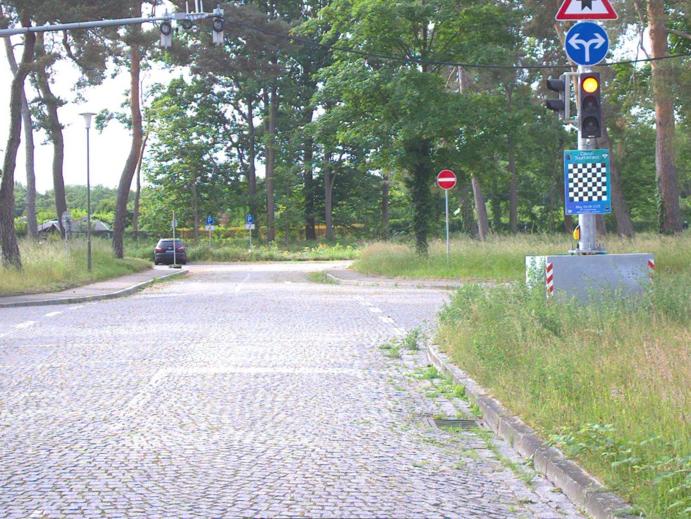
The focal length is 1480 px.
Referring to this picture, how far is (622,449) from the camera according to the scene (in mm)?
8829

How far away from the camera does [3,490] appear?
8714 mm

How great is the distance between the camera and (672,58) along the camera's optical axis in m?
43.1

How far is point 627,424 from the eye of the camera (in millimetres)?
9523

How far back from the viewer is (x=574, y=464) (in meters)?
9.72

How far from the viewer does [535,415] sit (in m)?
11.9

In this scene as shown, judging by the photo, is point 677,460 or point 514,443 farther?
point 514,443

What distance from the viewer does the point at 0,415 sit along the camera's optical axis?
1256 centimetres

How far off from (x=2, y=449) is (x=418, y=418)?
12.8 ft

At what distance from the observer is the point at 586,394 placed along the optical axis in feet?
36.8

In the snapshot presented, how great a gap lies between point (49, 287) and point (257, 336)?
18.9 m

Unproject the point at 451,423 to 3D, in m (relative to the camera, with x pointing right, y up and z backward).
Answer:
(0.90, -1.39, -12.64)

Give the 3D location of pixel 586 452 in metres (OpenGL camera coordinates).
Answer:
(1.56, -1.24, -9.61)

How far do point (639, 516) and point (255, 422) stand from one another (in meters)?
4.47

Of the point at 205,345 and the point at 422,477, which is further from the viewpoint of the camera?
the point at 205,345

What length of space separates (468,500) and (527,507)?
1.17 feet

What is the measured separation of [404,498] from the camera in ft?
28.6

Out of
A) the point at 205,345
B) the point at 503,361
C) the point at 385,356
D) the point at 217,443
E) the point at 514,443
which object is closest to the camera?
the point at 217,443

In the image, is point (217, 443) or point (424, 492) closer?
point (424, 492)

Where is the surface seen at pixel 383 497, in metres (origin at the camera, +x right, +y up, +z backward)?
(0.22, -1.38, -8.67)

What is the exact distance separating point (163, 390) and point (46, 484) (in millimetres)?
5244

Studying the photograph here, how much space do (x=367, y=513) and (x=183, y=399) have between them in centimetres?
542

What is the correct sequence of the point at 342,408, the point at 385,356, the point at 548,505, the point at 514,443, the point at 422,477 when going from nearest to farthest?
the point at 548,505 < the point at 422,477 < the point at 514,443 < the point at 342,408 < the point at 385,356
